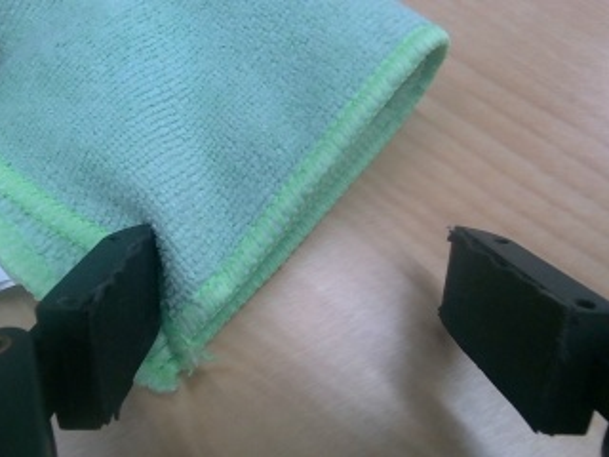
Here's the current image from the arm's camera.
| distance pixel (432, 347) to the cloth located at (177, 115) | 0.087 m |
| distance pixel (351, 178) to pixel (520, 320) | 0.061 m |
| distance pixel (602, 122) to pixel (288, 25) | 0.110 m |
